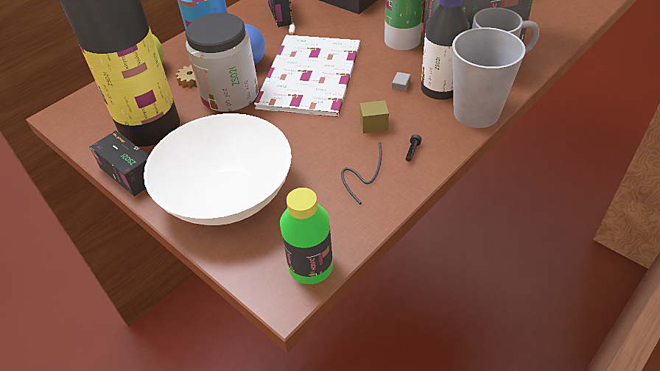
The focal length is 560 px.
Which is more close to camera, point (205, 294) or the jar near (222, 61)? The jar near (222, 61)
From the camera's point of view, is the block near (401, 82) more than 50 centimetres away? Yep
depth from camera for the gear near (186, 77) Roughly 87.2 centimetres
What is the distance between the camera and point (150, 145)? Roughly 79.0 centimetres
